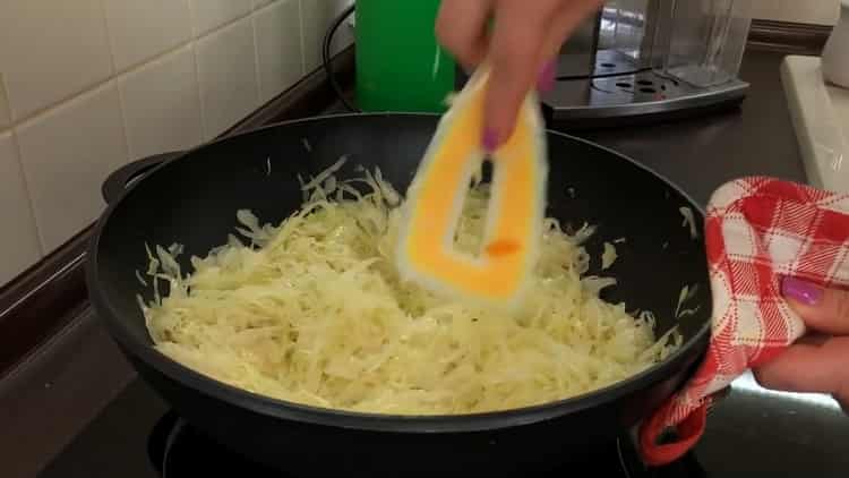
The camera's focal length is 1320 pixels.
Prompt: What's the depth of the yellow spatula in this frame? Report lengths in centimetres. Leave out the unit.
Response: 57.9

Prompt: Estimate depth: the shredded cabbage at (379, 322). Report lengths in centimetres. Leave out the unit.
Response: 64.7

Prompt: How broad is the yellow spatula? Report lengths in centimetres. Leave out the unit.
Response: 5.9

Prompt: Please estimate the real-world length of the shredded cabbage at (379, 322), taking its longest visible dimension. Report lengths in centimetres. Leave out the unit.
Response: 26.3

